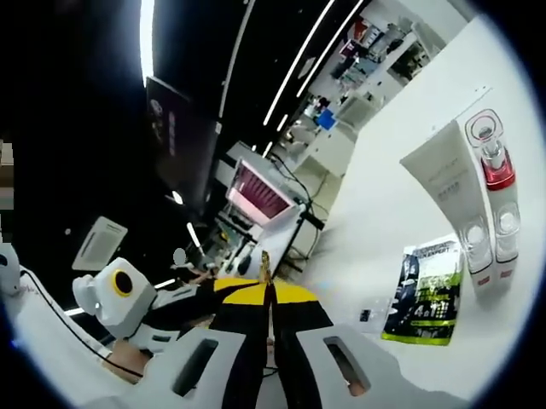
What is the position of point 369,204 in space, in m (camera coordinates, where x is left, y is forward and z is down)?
(-0.281, 0.456, -0.001)

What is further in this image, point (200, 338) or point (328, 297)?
point (328, 297)

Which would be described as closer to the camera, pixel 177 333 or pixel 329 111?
pixel 177 333

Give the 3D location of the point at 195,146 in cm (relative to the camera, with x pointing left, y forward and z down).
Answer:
(22.3, 49.2, -17.8)

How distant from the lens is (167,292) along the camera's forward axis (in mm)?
172

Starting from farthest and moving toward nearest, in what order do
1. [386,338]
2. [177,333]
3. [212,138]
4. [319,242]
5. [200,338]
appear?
[319,242] → [212,138] → [386,338] → [177,333] → [200,338]

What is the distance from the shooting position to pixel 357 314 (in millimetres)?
253

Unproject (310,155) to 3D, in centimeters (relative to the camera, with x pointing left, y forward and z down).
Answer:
(-69.5, 294.2, -84.9)

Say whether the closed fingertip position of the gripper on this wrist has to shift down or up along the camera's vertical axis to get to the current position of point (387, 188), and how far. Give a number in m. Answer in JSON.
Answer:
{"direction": "up", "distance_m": 0.100}

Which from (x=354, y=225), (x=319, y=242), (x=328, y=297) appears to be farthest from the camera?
(x=319, y=242)

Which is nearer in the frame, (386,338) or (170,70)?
(386,338)

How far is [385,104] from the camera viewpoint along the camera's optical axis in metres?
1.46

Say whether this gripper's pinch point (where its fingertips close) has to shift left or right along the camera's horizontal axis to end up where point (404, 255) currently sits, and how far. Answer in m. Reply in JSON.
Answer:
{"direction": "right", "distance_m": 0.223}

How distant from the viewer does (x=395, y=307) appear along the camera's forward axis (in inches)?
7.54

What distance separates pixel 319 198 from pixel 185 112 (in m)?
3.27

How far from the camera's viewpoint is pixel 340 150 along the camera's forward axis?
8.170 feet

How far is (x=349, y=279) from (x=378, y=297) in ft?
0.35

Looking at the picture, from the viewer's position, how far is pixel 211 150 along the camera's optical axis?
1.544 ft

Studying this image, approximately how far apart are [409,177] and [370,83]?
7.356ft

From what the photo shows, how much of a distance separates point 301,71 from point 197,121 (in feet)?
19.32

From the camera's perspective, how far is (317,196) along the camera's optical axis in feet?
11.83

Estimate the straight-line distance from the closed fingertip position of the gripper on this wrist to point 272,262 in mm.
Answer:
388

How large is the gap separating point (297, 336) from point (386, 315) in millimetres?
251

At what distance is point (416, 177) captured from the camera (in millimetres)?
108

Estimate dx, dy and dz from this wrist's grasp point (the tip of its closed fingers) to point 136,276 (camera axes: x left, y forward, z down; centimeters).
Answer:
(15.3, 1.5, 2.1)

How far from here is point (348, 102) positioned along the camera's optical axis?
159.1 centimetres

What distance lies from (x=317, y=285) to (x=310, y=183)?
3427 millimetres
